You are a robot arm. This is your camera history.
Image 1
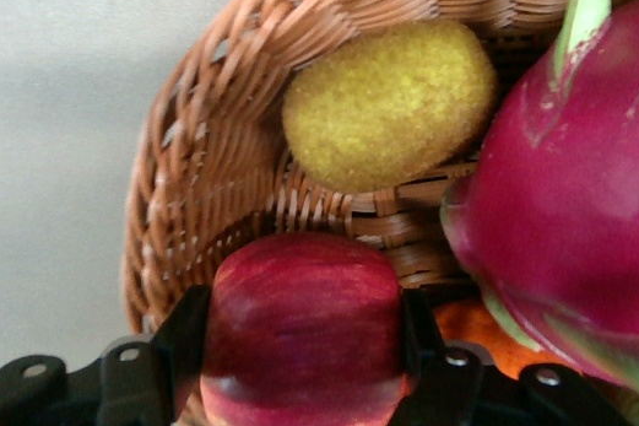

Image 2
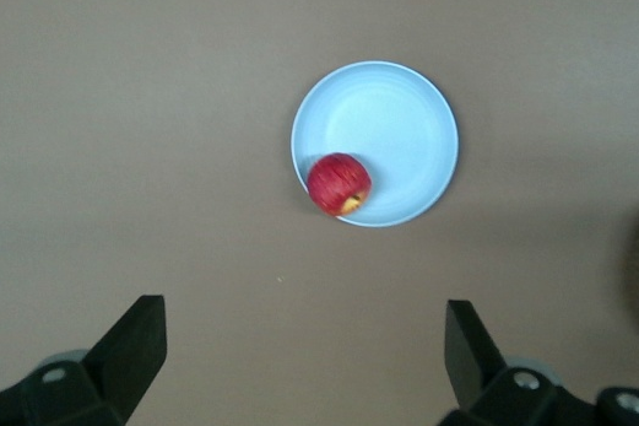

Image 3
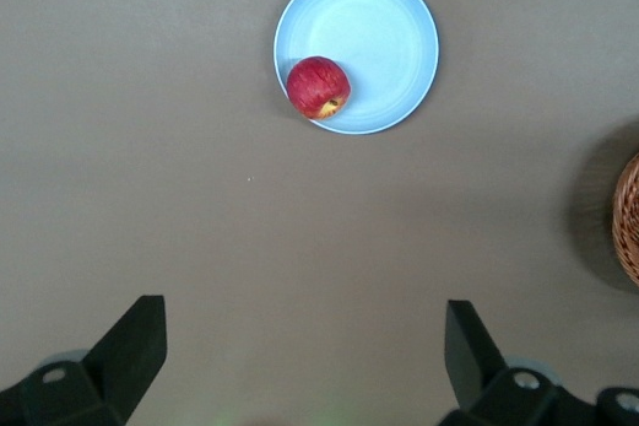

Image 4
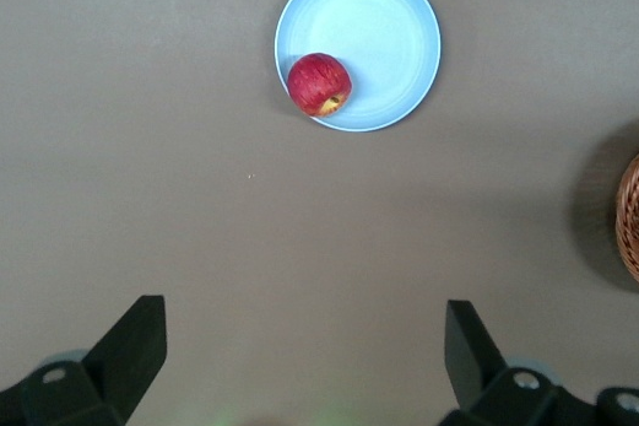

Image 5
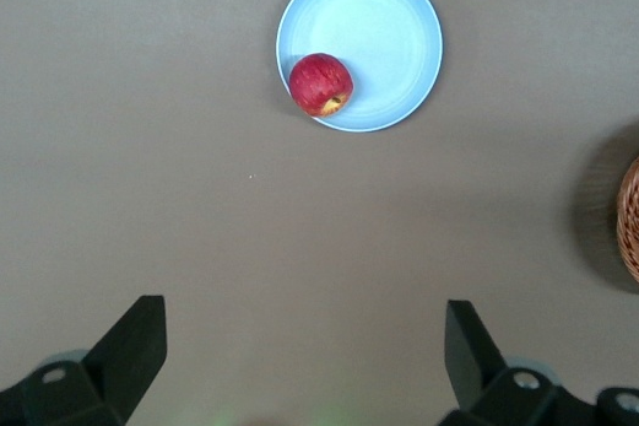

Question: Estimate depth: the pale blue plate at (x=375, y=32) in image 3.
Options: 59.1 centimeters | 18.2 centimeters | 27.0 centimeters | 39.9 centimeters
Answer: 59.1 centimeters

